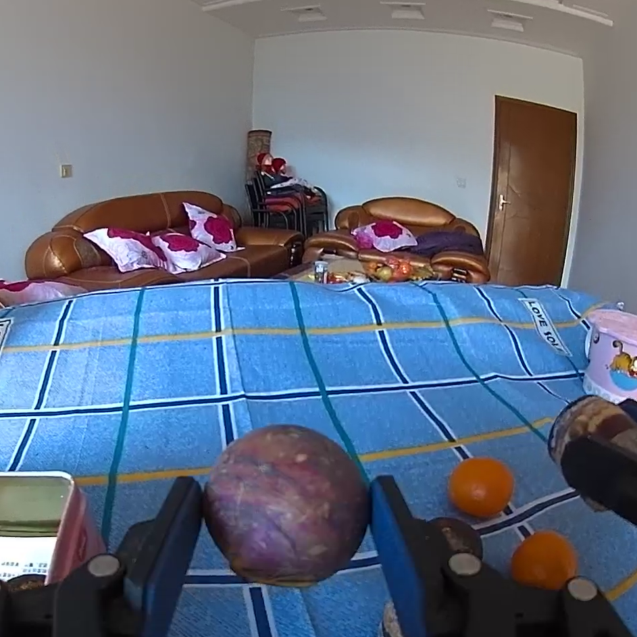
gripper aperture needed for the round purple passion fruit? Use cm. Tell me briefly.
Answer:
Best guess: 4 cm.
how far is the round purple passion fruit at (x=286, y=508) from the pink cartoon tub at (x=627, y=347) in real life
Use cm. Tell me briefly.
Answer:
~38 cm
